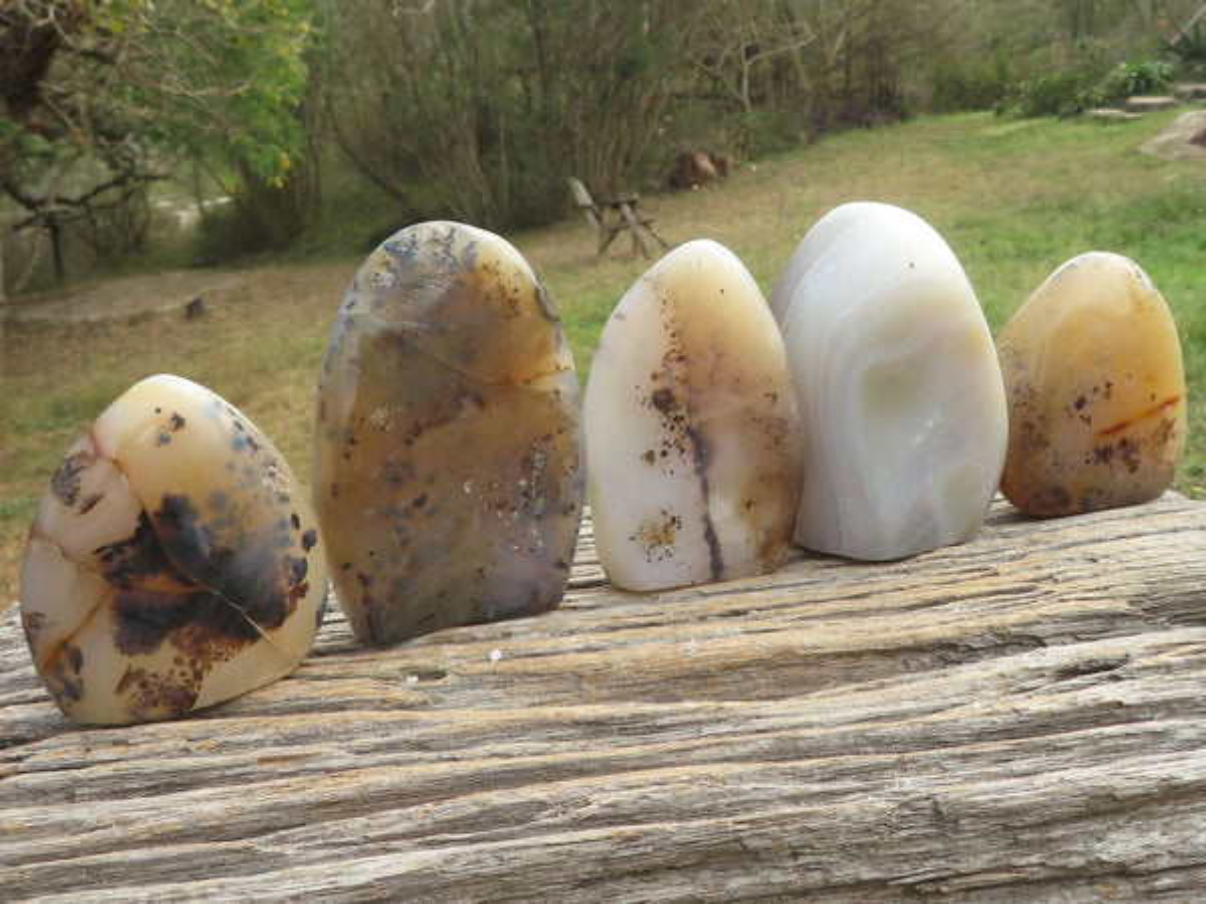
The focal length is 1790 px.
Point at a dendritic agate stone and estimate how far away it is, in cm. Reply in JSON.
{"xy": [449, 436], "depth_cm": 46.1}
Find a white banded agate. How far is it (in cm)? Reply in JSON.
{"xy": [891, 386], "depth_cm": 47.3}
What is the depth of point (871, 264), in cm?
47.2
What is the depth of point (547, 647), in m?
0.46
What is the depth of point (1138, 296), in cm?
48.6
